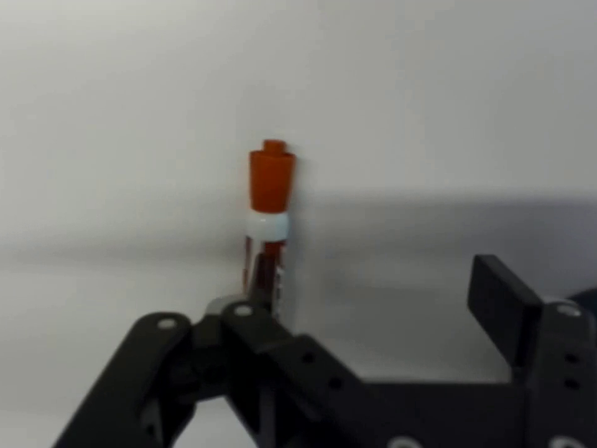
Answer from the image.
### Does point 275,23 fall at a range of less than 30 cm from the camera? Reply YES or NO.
YES

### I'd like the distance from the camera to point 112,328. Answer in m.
0.205 m

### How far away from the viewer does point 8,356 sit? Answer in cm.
20.3 cm

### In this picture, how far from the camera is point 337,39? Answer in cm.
17.8 cm

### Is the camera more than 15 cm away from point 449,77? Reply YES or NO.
YES

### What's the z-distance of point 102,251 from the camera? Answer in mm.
193 mm

